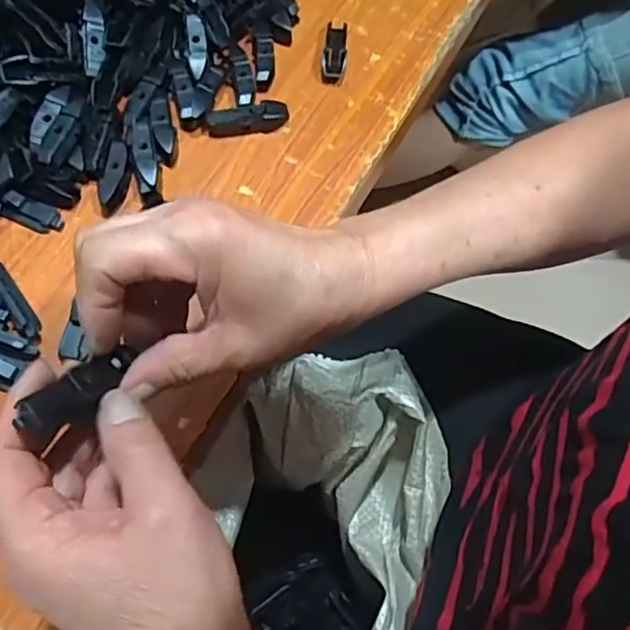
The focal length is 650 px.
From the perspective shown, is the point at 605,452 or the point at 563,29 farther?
the point at 563,29

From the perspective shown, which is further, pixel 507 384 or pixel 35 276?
pixel 507 384

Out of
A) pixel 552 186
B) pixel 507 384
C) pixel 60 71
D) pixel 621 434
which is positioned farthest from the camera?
pixel 507 384

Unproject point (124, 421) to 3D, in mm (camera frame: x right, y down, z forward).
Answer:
(-77, 43, 260)

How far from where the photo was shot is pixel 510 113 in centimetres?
81.6

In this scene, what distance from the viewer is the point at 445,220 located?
305 mm

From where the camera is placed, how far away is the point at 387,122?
441mm

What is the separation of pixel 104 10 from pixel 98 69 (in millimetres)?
49

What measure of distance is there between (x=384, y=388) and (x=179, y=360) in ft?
0.529

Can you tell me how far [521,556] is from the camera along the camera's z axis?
0.313m

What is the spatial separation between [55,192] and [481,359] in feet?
1.034

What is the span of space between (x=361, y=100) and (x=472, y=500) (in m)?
0.275

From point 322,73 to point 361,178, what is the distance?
8.9cm

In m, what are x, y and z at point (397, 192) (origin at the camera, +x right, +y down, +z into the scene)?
(0.118, -0.174, 0.919)

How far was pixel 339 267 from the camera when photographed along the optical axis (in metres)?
0.280

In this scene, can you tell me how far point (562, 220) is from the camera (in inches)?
12.82

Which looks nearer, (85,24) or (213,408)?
(213,408)

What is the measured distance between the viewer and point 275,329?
0.888 ft

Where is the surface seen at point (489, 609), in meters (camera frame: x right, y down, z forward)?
(0.088, 0.149, 0.329)

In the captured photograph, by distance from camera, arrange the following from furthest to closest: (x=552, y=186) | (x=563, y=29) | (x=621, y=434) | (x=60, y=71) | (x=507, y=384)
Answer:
1. (x=563, y=29)
2. (x=507, y=384)
3. (x=60, y=71)
4. (x=552, y=186)
5. (x=621, y=434)

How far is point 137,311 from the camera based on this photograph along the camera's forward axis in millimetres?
301

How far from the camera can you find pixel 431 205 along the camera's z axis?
1.008 feet

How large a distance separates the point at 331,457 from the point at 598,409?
7.41 inches
